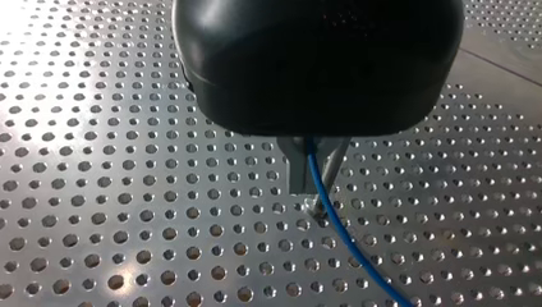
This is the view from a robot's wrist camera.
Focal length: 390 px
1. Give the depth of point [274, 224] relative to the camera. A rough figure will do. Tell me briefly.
Depth: 25 cm.
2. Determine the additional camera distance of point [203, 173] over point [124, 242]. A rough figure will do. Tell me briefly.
Approximately 4 cm.
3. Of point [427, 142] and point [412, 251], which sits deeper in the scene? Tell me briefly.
Farther: point [427, 142]
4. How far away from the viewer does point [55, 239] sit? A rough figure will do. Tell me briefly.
Somewhere near 23 cm.
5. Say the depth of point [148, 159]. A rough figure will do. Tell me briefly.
Estimated at 28 cm.
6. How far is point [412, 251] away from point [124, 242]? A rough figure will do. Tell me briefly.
The distance is about 18 cm.
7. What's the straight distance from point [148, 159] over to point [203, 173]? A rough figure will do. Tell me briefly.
Roughly 4 cm.
